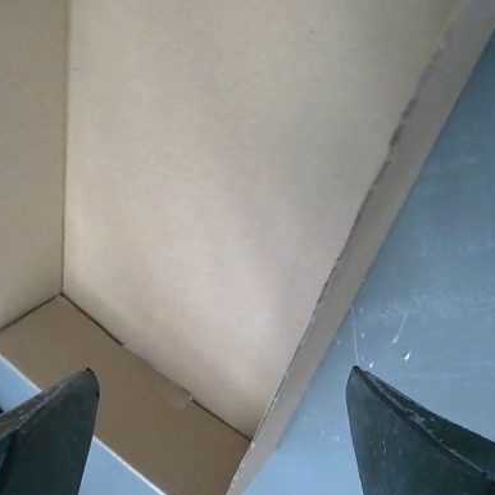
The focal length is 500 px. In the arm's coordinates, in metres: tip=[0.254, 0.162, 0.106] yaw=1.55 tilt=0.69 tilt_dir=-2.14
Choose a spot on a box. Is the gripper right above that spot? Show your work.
Box: pixel (119, 189)
Spot straight below the gripper: (348, 269)
Error right in the image ~ -0.131 m
Error up in the image ~ 0.012 m
Image right, in the arm's axes = (cos(yaw), sin(yaw)) = (cos(1.55), sin(1.55)) = (0.021, 1.000)
Image up, in the arm's axes = (-sin(yaw), cos(yaw)) = (-1.000, 0.021)
Move = error right * image right + error up * image up = -0.131 * (0.021, 1.000) + 0.012 * (-1.000, 0.021) = (-0.015, -0.131) m
Goal = tip + move = (0.254, 0.162) + (-0.015, -0.131) = (0.239, 0.031) m
Length of the move = sqrt((-0.015)**2 + (-0.131)**2) = 0.132 m
Lined up (within 0.02 m)? 0.132 >= 0.02, so no
